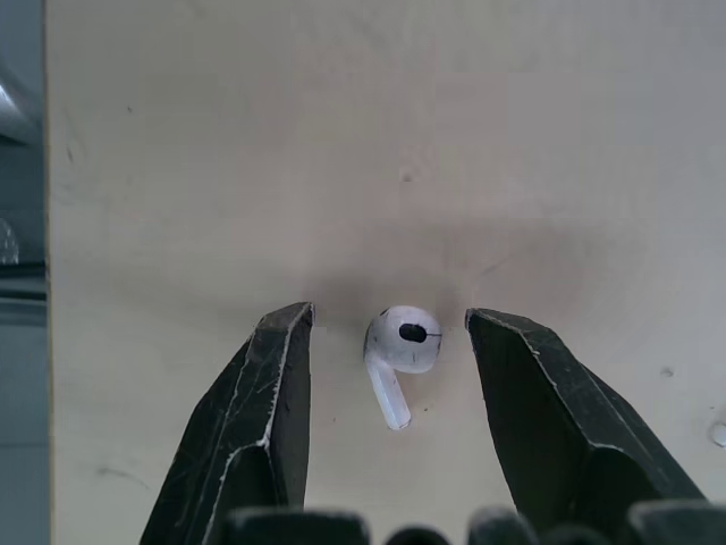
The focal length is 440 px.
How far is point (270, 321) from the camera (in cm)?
8.0
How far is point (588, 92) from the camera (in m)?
0.093
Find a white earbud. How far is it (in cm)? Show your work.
Location: (404, 335)
Edge pixels: (378, 400), (417, 307)
Size in pixels = sqrt((417 - 378)^2 + (400 - 307)^2) = 101 px
Actual size ≈ 2.3 cm
Distance = focal length * actual size / size in pixels = 440 * 2.3 / 101 = 10.0 cm
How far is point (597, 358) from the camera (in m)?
0.105
